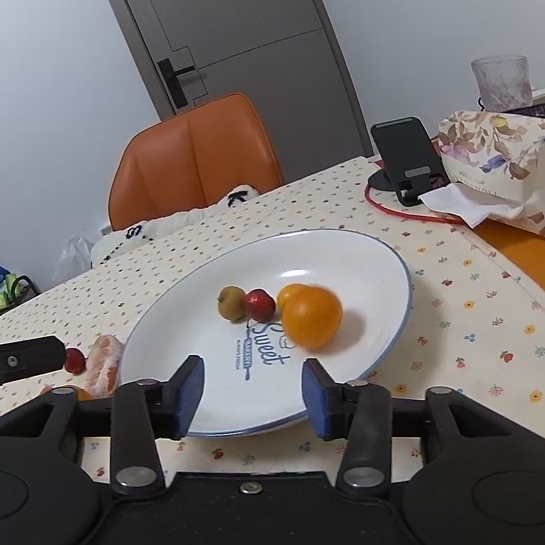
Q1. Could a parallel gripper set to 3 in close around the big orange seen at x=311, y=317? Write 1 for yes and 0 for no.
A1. 1

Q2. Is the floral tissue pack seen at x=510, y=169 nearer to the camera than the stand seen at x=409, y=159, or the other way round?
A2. floral tissue pack

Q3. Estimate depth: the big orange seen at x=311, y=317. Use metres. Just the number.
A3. 0.239

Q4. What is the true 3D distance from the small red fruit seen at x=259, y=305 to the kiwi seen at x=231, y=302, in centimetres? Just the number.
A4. 2.6

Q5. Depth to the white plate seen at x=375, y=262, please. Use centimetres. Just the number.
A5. 26.4

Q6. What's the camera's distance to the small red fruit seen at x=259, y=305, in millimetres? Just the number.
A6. 289

